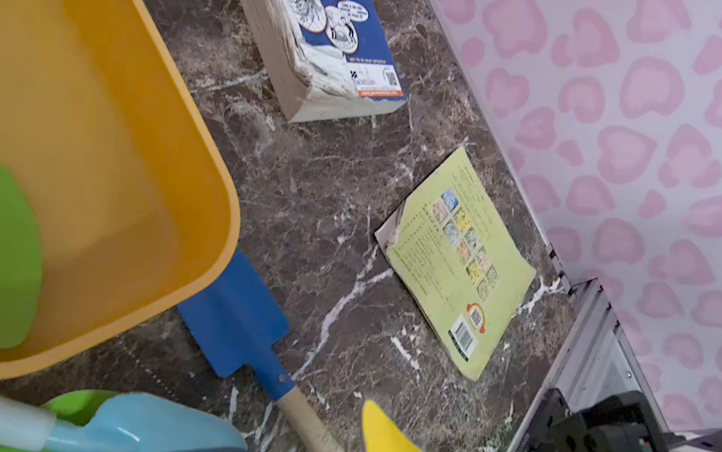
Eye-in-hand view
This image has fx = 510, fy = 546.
How much more distant from the viewpoint is the spot at pixel (310, 178) than the spot at pixel (104, 419) in cm? Just the number.
=> 16.6
Quick check: how far is the spot at pixel (0, 160) from the spot at pixel (338, 116) in cm? Just the number.
=> 24.5
i need the depth for the spot at pixel (56, 64)
Give it in cm. Just the number.
=> 33.3
